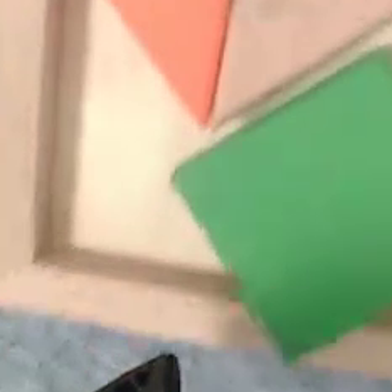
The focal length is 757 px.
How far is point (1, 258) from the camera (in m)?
0.136
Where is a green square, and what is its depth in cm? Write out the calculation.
Pixel: (332, 204)
Endpoints: (278, 105), (388, 308)
Size in pixels = sqrt((388 - 278)^2 + (308 - 105)^2) = 231 px
Actual size ≈ 3.8 cm
Distance from the camera = focal length * actual size / size in pixels = 757 * 3.8 / 231 = 12.5 cm
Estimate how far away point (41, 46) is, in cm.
11.8
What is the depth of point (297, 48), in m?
0.112
